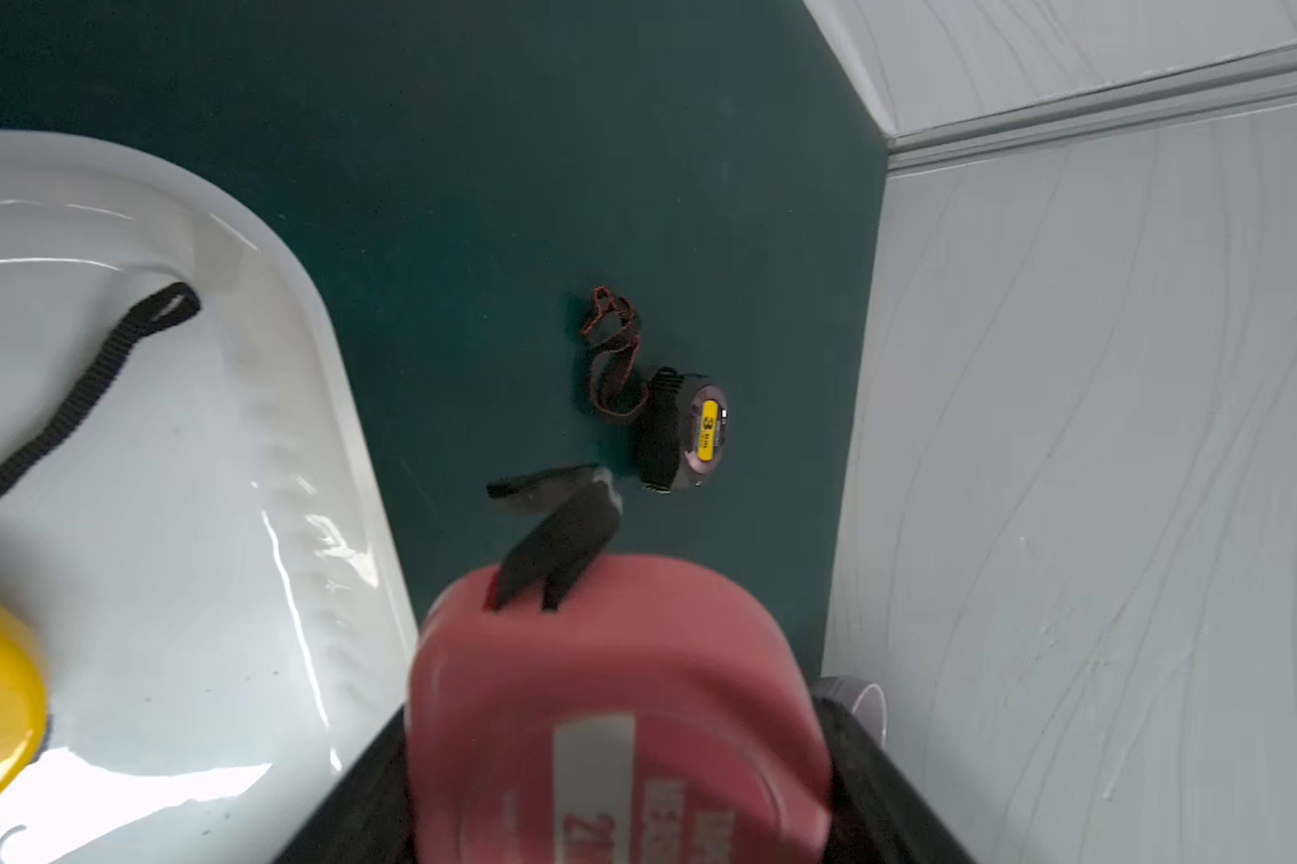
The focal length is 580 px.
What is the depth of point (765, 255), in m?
0.43
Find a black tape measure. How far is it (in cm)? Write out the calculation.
Pixel: (674, 409)
Edges: (593, 299), (708, 476)
Span in pixels = √((708 − 593)² + (476 − 299)²) = 211 px
True span ≈ 11.6 cm
Depth = focal length × true span ÷ span in pixels = 580 × 11.6 ÷ 211 = 31.9 cm
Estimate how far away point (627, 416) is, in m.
0.33
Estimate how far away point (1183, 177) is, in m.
0.50
